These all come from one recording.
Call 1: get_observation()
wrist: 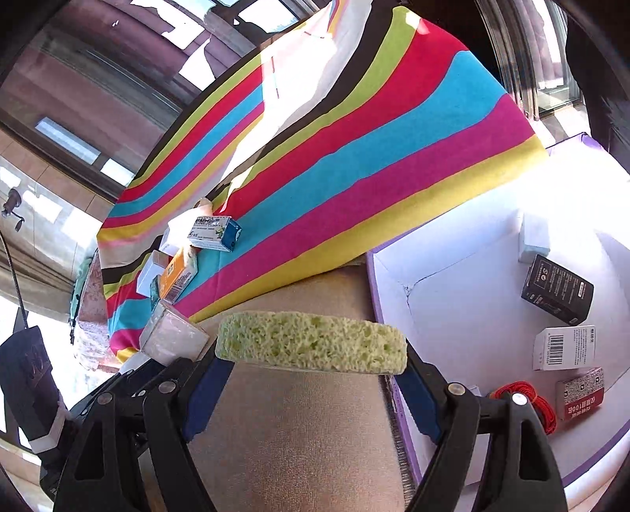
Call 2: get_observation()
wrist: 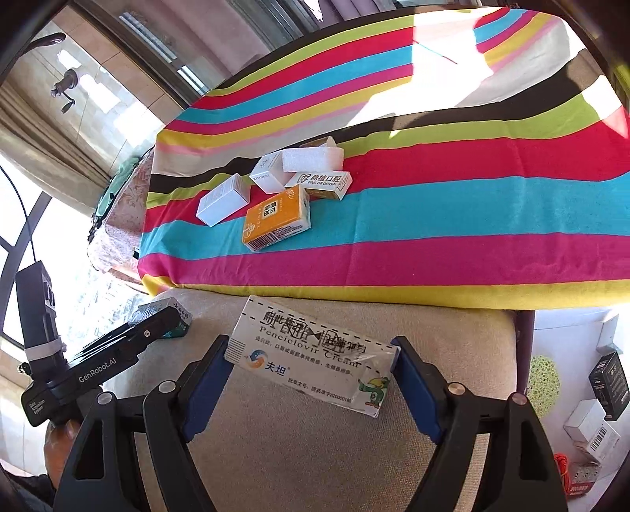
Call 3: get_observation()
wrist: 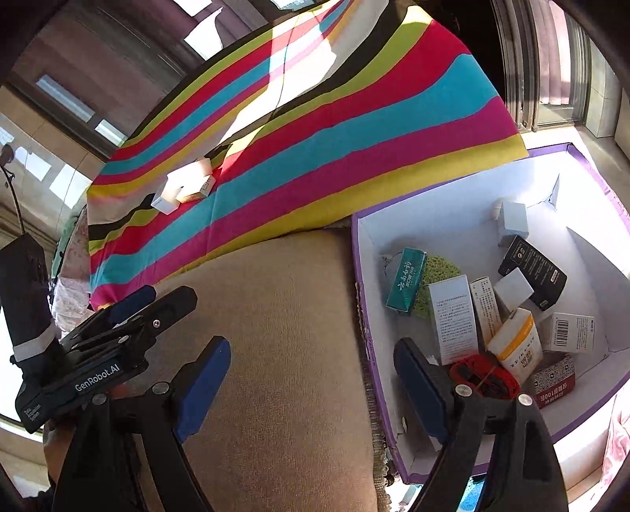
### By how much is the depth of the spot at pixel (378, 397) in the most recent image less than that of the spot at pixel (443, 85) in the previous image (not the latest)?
0.098 metres

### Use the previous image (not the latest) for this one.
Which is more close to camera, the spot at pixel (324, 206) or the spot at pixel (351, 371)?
The spot at pixel (351, 371)

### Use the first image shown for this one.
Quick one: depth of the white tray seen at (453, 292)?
0.243 metres

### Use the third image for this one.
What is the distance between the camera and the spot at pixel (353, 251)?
0.205 metres

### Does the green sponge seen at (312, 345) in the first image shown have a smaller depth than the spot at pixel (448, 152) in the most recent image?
Yes

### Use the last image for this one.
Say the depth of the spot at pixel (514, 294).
0.178 metres

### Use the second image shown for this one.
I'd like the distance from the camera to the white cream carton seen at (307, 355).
0.097 metres

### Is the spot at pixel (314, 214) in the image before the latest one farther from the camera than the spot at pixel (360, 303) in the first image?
Yes

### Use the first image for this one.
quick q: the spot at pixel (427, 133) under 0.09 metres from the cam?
No

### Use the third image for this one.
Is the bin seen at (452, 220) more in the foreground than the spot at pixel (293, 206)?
No

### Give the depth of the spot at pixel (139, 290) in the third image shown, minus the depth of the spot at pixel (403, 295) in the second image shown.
0.031 metres

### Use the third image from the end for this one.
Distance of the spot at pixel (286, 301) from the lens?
0.195 metres

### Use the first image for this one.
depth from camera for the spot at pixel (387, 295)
0.200 metres

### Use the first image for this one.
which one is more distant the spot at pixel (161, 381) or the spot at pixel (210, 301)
The spot at pixel (210, 301)

